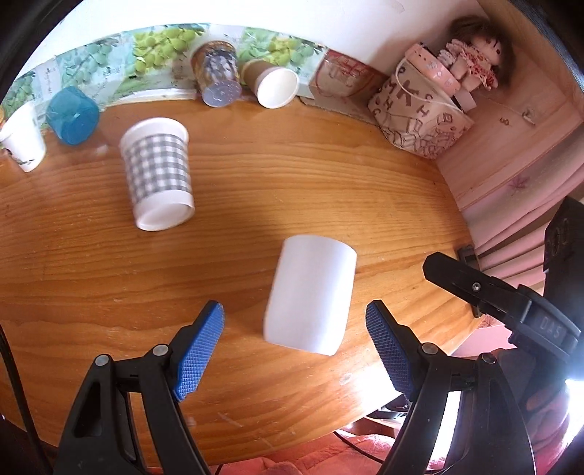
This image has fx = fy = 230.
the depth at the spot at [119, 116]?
21.8 centimetres
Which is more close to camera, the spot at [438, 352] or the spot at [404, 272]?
the spot at [438, 352]
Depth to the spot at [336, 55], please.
33.1 centimetres
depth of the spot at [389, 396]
20.3 centimetres
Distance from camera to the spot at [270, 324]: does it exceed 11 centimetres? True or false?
true
